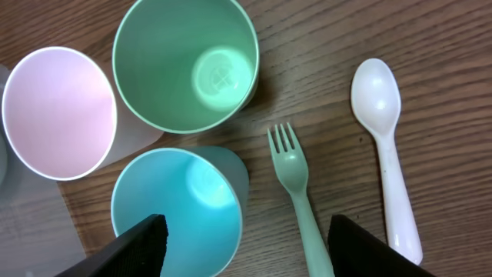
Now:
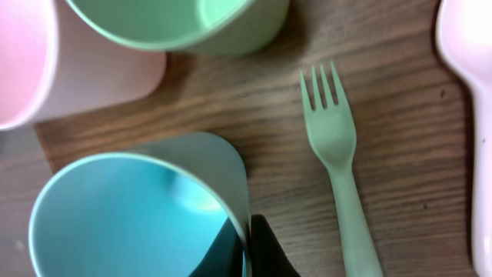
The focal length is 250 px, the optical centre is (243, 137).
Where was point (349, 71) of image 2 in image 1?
[301, 125]
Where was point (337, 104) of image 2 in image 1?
[293, 148]
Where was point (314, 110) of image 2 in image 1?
[278, 152]
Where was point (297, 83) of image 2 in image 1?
[266, 134]
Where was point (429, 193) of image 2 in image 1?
[359, 207]
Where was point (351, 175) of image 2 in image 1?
[307, 198]
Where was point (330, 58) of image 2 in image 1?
[287, 116]
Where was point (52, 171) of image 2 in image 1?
[65, 206]
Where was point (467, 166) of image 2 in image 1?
[379, 188]
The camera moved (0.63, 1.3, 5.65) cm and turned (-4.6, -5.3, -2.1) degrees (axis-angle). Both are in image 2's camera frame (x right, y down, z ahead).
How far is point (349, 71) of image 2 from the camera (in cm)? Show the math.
In image 1: (301, 125)
Lens distortion: small
With the camera's turn undone = (301, 125) rotated by (4.6, 5.3, 2.1) degrees = (327, 107)
Disparity in y = 107 − 71 = 36 px
Pixels from centre = 107 − 137 = -30 px
Depth = (focal length × move down − pixels from centre × move ahead) / disparity = (250 × 1.3 − (-30) × 5.65) / 36 = (325 − (-169.5)) / 36 = 494.5 / 36 = 13.7 cm
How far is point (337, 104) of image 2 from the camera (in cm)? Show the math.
In image 1: (293, 148)
Lens distortion: small
With the camera's turn undone = (293, 148) rotated by (4.6, 5.3, 2.1) degrees = (317, 130)
Disparity in y = 130 − 104 = 26 px
Pixels from centre = 130 − 137 = -7 px
Depth = (focal length × move down − pixels from centre × move ahead) / disparity = (250 × 1.3 − (-7) × 5.65) / 26 = (325 − (-39.55)) / 26 = 364.55 / 26 = 14.0 cm
